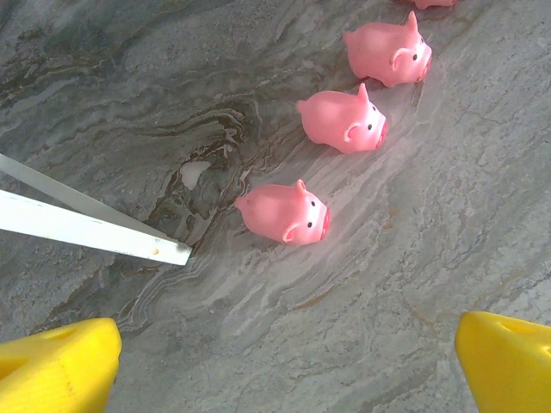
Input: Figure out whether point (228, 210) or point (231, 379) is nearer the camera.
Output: Point (231, 379)
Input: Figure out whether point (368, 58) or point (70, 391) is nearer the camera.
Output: Point (70, 391)
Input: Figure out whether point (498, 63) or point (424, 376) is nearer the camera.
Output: Point (424, 376)
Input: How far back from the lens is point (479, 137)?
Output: 18 centimetres
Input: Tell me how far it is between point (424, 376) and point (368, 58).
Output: 17 centimetres
